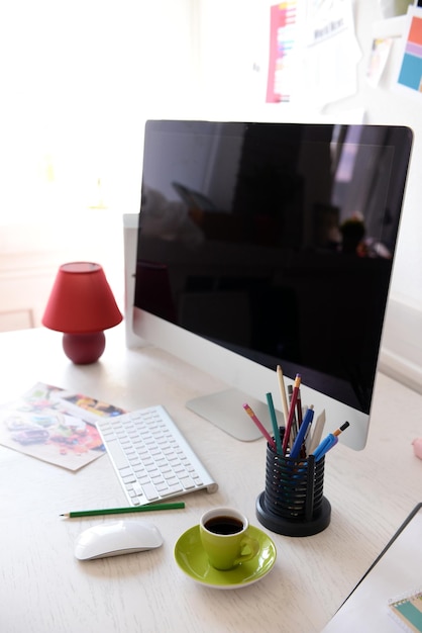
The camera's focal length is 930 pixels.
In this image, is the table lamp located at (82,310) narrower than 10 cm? no
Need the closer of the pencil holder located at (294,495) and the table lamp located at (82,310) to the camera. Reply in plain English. For the pencil holder located at (294,495) versus the table lamp located at (82,310), closer to the camera is the pencil holder.
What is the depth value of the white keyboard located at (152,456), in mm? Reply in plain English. The distance from the camera to the white keyboard located at (152,456) is 1380 mm.
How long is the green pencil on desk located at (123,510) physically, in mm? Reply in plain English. The maximum extent of the green pencil on desk located at (123,510) is roughly 165 mm.
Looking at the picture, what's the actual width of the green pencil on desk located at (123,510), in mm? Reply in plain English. In reality, the green pencil on desk located at (123,510) is 8 mm wide.
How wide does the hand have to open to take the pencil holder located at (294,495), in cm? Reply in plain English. To grasp the pencil holder located at (294,495), the gripper must open about 8.7 cm.
